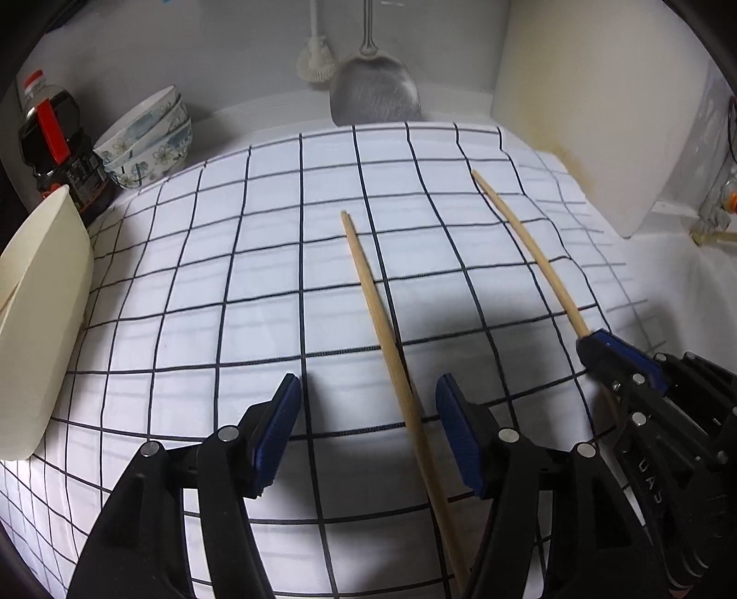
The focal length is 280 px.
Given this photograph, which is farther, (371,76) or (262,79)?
(262,79)

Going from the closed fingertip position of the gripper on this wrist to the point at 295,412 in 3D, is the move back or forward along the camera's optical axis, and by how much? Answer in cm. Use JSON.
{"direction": "back", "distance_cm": 2.6}

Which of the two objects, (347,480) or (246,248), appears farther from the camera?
(246,248)

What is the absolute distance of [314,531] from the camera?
0.289ft

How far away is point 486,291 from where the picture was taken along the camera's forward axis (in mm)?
150

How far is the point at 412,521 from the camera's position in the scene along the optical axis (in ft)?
0.298

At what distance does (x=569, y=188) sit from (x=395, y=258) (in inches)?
8.18

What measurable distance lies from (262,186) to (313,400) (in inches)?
6.74

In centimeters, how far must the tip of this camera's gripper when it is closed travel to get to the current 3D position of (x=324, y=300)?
4.9

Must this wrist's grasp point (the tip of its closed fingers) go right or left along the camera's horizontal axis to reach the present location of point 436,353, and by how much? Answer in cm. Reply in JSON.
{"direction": "right", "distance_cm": 3.3}

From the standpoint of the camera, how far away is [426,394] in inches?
4.80

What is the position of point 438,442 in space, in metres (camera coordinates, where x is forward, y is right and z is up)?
(0.110, 0.030, -0.058)

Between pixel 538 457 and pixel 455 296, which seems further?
pixel 455 296

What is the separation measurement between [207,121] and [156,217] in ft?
0.572

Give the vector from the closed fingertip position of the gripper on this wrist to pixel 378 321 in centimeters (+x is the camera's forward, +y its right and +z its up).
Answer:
(0.8, 0.5, 2.8)

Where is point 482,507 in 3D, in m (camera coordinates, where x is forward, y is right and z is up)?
(0.092, 0.049, -0.085)

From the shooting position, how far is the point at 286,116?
0.289 meters

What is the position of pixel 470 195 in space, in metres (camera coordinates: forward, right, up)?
(0.201, 0.080, 0.090)

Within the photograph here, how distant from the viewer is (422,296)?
0.149m

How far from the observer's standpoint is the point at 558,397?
11.6 cm

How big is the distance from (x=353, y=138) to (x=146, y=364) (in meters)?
0.232

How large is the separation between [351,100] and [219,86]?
18.6 centimetres

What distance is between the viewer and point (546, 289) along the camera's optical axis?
0.149 meters

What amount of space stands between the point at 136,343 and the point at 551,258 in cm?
27.9

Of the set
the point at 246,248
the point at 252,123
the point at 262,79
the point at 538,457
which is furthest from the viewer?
the point at 252,123

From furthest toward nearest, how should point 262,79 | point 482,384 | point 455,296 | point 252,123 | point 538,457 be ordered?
point 252,123, point 262,79, point 455,296, point 482,384, point 538,457

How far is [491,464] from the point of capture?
6.5cm
